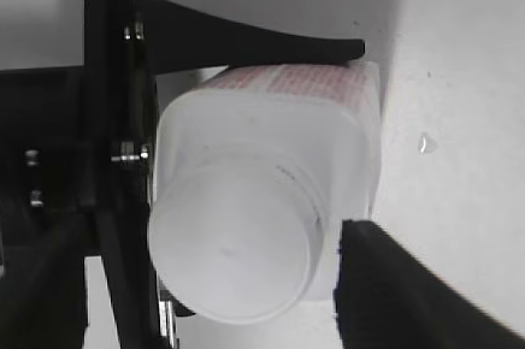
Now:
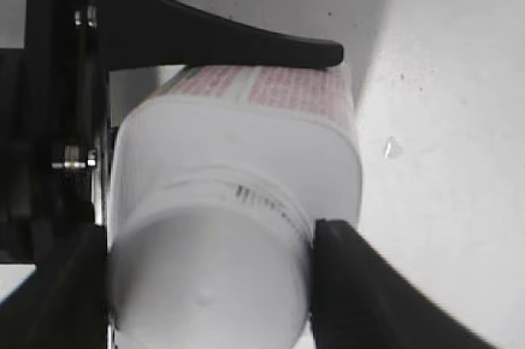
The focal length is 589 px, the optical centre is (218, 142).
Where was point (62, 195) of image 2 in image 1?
[119, 189]
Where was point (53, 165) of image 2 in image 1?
[112, 158]
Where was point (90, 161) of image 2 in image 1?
[143, 154]
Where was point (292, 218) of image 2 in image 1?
[303, 185]
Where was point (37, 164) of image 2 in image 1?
[99, 161]
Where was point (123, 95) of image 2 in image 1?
hidden
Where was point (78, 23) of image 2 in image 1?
[128, 37]
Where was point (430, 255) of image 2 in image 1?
[471, 245]
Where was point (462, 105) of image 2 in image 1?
[488, 96]
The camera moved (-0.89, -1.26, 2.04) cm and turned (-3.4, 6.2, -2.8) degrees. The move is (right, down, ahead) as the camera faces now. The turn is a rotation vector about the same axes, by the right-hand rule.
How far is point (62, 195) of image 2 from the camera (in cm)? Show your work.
Same point in image 1: (119, 189)
Lens distortion: small
Corrected for the turn = (119, 189) rotated by (3.4, -6.2, 2.8) degrees = (51, 148)
Shift in y = 148 − 195 = -47 px
Pixels from centre = 148 − 142 = 6 px
Depth = (focal length × move down − pixels from centre × move ahead) ÷ shift = (589 × (-1.26) − 6 × 2.04) ÷ (-47) = (-742.14 − 12.24) ÷ (-47) = -754.38 ÷ (-47) = 16.1 cm
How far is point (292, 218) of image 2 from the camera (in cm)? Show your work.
Same point in image 1: (303, 185)
Lens distortion: small
Corrected for the turn = (303, 185) rotated by (3.4, -6.2, 2.8) degrees = (237, 152)
Shift in y = 152 − 218 = -66 px
Pixels from centre = 152 − 142 = 10 px
Depth = (focal length × move down − pixels from centre × move ahead) ÷ shift = (589 × (-1.26) − 10 × 2.04) ÷ (-66) = (-742.14 − 20.4) ÷ (-66) = -762.54 ÷ (-66) = 11.6 cm
